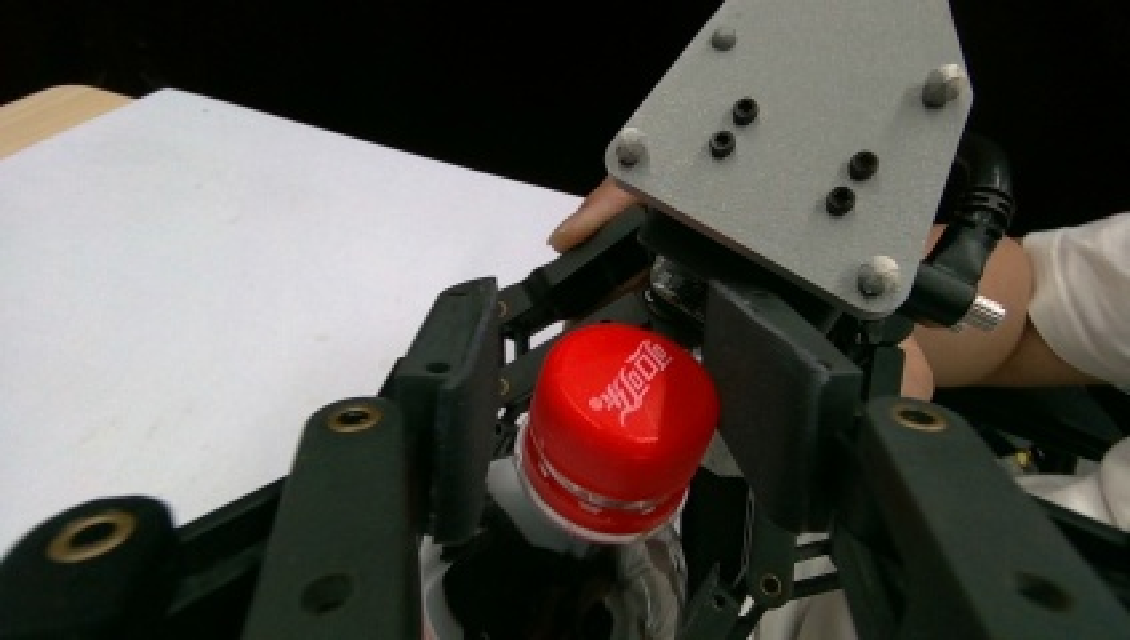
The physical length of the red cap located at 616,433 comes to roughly 4.0 cm.
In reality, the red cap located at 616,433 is 2.8 cm wide.
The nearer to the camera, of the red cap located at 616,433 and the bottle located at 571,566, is the red cap.
